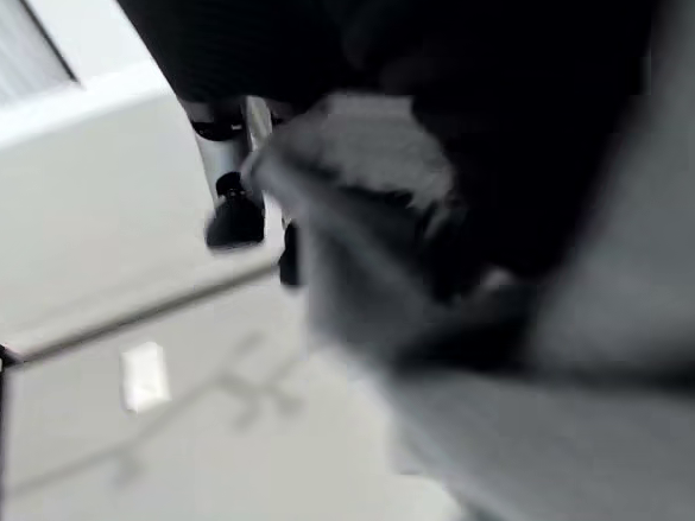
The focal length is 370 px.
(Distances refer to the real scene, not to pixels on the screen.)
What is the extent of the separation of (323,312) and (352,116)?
42 millimetres

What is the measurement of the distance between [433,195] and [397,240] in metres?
0.010

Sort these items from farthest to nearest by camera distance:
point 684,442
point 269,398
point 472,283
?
point 269,398 > point 472,283 > point 684,442

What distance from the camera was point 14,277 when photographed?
34.03 inches

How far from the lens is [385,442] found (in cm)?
75.4

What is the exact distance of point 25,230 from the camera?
2.648 feet

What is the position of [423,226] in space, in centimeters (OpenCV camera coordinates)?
(1.4, -0.6, 6.8)

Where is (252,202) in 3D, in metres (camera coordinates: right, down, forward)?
(-0.030, -0.019, 0.122)

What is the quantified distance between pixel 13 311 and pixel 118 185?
0.445 meters

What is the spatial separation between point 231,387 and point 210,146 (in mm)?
847

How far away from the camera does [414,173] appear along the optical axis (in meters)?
0.073

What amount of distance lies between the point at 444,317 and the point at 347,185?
0.113ft

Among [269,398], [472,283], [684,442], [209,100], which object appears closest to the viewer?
[684,442]

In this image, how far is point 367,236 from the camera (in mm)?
75

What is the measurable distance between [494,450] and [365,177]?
5.4 cm

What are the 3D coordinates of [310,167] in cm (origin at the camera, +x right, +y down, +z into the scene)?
(-0.8, -2.0, 8.3)

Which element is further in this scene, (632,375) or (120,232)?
(120,232)

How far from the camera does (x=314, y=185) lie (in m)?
0.082

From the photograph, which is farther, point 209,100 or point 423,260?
point 209,100

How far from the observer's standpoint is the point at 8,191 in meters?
0.744

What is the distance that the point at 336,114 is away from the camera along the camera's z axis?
0.262 feet

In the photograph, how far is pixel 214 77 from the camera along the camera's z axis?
0.249 feet
